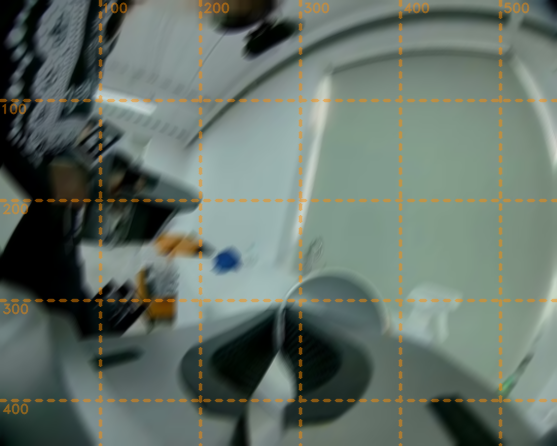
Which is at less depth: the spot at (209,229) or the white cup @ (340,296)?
The white cup @ (340,296).
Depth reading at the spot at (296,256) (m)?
1.02 m.
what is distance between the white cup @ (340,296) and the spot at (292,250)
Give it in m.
0.92 m.
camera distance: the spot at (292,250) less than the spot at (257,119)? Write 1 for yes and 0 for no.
1
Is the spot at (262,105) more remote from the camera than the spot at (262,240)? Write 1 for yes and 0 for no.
1
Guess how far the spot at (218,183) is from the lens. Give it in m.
1.70 m.
